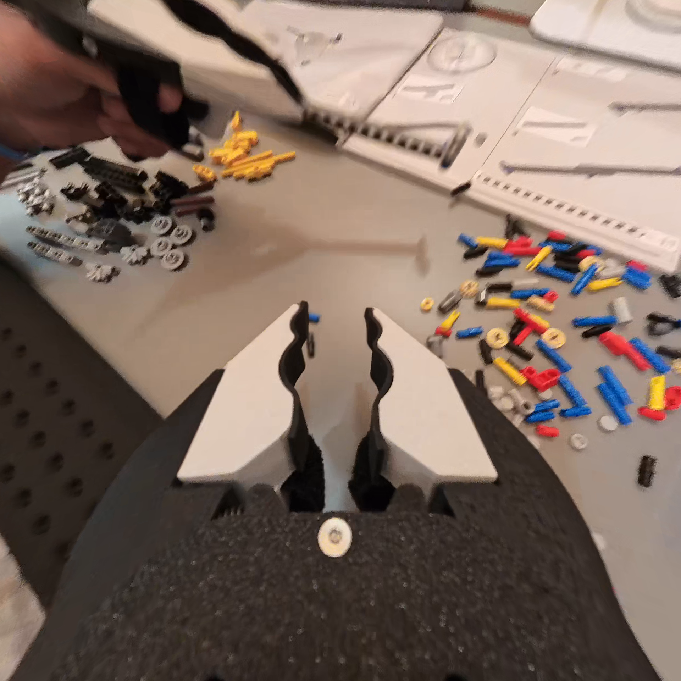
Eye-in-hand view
Operator: depth of the dark perforated mat at (55, 405)
I need it in inches.
Robot: 7.2 inches
Operator: please estimate depth for the beam at (387, 138)
I need it in inches.
Robot: 6.9 inches
Operator: From the camera, how far is the point at (295, 18)? I need it in inches.
Robot: 13.7 inches
Operator: Relative to the camera, is the point at (170, 119) farther off than the point at (231, 126)?
Robot: nope
Operator: how far is it the dark perforated mat at (55, 405) to the beam at (387, 138)
I need it in inches.
Robot: 10.6 inches
Operator: Estimate how far the point at (231, 126) lies from the point at (295, 18) in the physical scene. I need it in inches.
Robot: 7.4 inches
